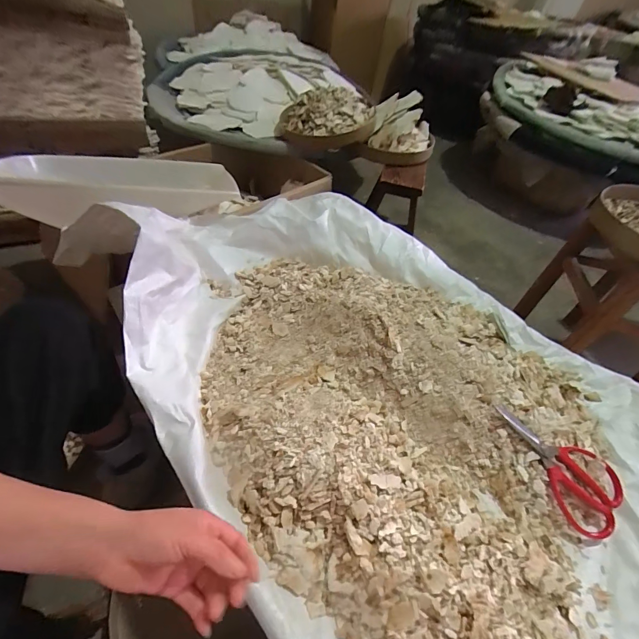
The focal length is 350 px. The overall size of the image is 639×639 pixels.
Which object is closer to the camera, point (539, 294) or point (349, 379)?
point (349, 379)

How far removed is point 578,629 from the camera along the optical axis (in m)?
0.356

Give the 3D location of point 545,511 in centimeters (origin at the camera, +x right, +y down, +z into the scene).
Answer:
(27.9, 23.6, 42.7)

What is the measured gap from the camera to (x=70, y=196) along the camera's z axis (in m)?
0.601

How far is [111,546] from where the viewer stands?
271 millimetres

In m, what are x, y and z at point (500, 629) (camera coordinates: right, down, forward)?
(0.174, 0.297, 0.332)

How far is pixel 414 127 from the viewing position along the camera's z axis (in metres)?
1.143

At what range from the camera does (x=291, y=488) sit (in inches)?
15.16

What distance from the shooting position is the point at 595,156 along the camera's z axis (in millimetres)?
1354

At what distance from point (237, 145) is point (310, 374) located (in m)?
0.924

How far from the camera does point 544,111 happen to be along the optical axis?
1470mm

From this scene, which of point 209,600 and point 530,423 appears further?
point 530,423

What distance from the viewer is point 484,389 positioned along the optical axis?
1.594ft

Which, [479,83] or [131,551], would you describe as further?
[479,83]

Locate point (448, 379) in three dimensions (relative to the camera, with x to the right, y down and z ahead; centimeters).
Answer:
(18.3, 8.6, 49.4)

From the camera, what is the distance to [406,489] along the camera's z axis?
1.333 ft

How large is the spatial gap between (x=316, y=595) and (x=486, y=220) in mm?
1467

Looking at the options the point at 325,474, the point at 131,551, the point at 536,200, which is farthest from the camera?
the point at 536,200

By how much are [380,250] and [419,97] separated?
2.691ft

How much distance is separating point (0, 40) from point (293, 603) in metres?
1.210

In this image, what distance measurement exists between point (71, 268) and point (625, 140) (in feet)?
5.875

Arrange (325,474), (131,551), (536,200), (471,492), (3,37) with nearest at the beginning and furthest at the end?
(131,551) → (325,474) → (471,492) → (3,37) → (536,200)

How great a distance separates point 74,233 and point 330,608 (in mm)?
604
